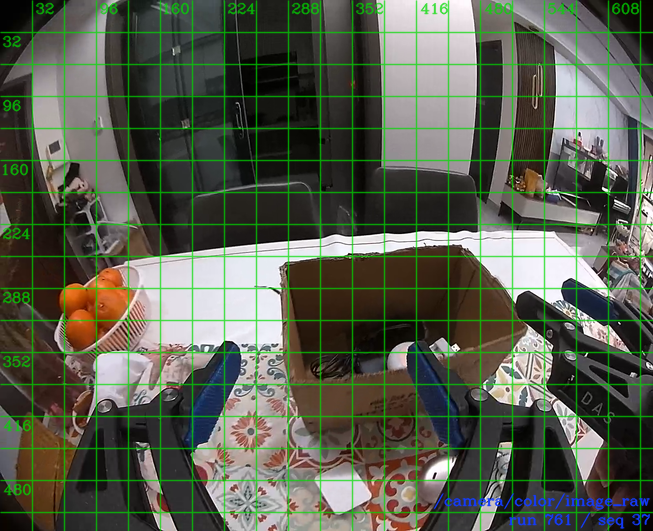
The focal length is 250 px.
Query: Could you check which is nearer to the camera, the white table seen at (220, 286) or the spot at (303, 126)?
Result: white table seen at (220, 286)
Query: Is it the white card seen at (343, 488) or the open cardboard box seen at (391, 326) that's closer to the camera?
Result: white card
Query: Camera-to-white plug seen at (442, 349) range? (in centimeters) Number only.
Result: 30.1
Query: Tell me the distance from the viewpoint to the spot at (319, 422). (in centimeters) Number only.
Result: 23.3
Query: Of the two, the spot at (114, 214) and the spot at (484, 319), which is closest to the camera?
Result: spot at (484, 319)
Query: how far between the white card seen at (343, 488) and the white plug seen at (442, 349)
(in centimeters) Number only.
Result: 21.5
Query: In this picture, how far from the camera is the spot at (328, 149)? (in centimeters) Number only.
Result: 140.5
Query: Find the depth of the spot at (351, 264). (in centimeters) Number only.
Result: 28.1
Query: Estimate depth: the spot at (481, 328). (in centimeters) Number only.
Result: 26.2
